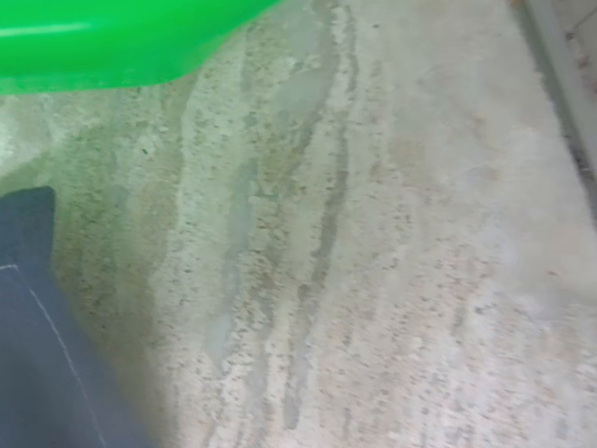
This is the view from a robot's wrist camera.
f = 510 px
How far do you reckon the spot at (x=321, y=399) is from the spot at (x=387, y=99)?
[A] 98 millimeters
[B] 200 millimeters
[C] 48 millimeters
[A] 98 millimeters

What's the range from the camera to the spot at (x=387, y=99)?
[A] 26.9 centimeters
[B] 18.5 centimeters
[B] 18.5 centimeters

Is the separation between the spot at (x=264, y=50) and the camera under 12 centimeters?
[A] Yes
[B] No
[B] No

